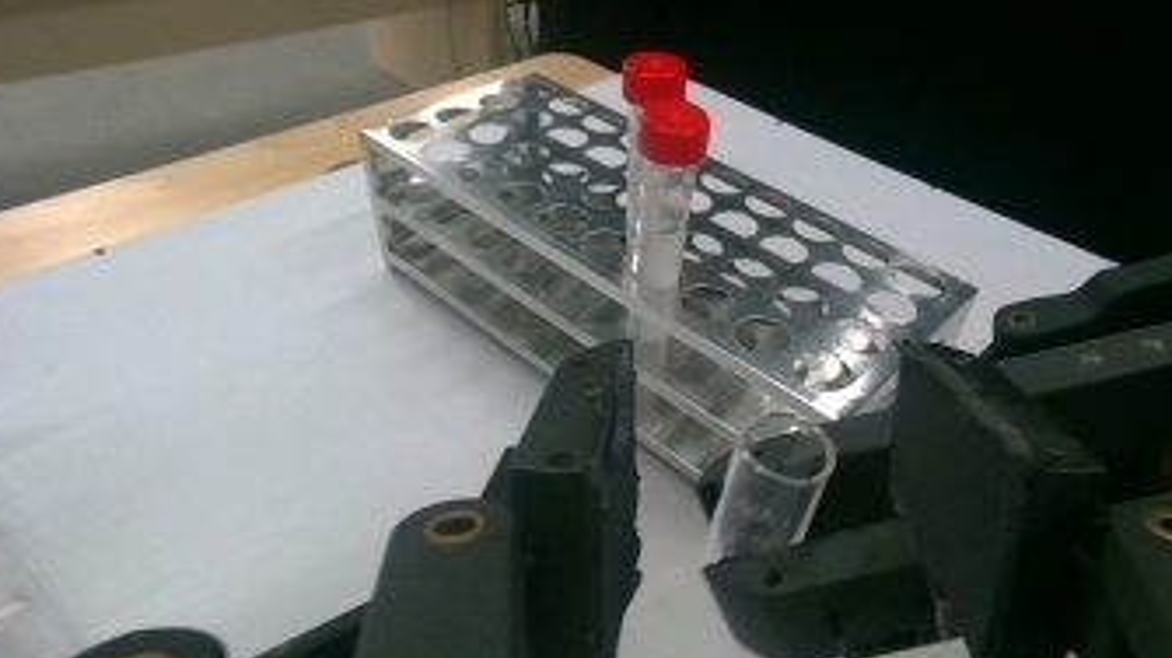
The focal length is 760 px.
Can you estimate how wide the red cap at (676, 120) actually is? Side to side, the width of the red cap at (676, 120) is about 19 mm.
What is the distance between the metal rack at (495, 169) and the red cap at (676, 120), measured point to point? The real-world distance between the metal rack at (495, 169) and the red cap at (676, 120) is approximately 121 mm.
